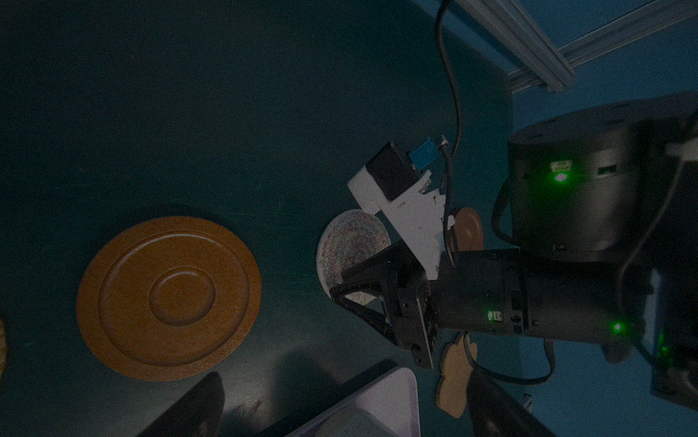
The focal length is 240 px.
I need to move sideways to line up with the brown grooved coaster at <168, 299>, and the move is 12 cm left.
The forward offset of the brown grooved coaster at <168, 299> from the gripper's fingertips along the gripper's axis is 8 cm.
